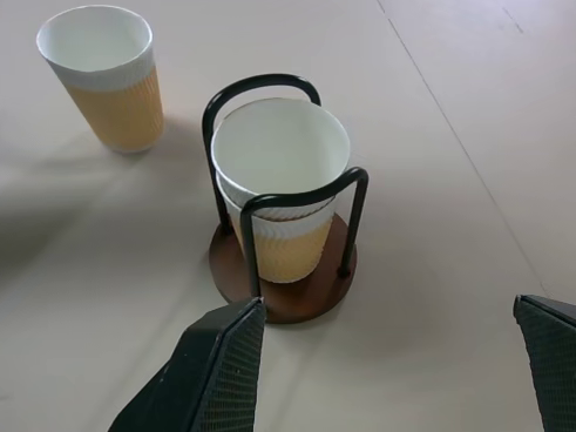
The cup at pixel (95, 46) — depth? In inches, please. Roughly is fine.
around 14 inches
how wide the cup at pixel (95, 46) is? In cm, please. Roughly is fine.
around 7 centimeters
